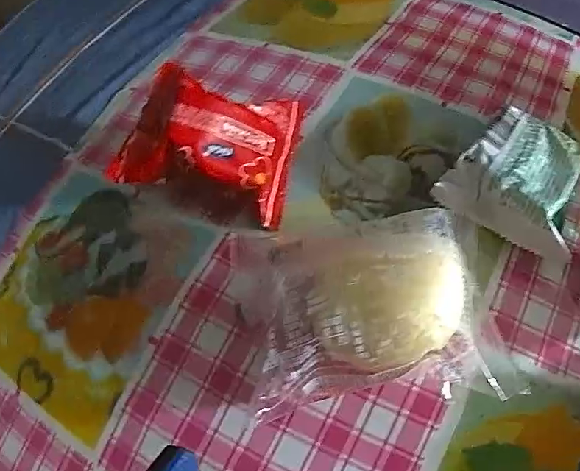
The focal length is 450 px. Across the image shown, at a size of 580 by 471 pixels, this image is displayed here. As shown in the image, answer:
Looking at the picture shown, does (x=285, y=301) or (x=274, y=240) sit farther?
(x=274, y=240)

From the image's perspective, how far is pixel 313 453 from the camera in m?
0.159

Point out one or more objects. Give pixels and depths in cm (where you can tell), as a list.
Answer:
- red packet (211,145): 19.3 cm
- silver-green packet (516,178): 17.8 cm
- clear-wrapped pale bun (376,302)

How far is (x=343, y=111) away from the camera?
0.245m

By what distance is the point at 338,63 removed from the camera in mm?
267

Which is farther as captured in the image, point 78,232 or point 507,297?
point 78,232

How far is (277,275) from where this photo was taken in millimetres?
161

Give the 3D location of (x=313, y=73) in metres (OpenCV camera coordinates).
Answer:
(0.010, -0.099, 0.264)

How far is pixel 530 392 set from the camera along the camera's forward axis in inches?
6.18

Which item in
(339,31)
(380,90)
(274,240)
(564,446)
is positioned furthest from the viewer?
(339,31)

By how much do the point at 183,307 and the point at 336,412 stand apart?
0.268 feet

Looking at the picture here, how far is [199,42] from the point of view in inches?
11.77

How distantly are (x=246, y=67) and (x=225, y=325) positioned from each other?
168 millimetres

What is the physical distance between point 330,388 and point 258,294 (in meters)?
0.046

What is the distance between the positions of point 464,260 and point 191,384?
13.1 cm

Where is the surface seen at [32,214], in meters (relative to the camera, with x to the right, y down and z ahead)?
(-0.156, -0.019, 0.243)

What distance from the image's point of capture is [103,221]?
23.0cm

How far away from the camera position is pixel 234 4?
322 millimetres
